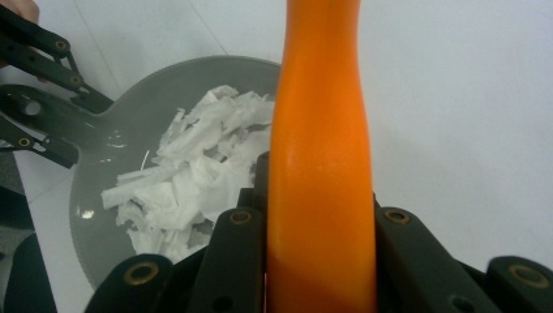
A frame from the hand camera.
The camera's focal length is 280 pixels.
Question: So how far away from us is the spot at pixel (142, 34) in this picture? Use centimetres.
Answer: 24.7 centimetres

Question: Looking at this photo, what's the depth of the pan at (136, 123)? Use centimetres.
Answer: 19.7 centimetres

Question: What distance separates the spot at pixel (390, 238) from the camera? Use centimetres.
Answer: 6.8 centimetres

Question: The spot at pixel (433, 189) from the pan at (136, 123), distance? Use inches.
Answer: 7.8 inches

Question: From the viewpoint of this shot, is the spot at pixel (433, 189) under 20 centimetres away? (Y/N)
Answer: Y

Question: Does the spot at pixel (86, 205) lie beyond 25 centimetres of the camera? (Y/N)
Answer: N

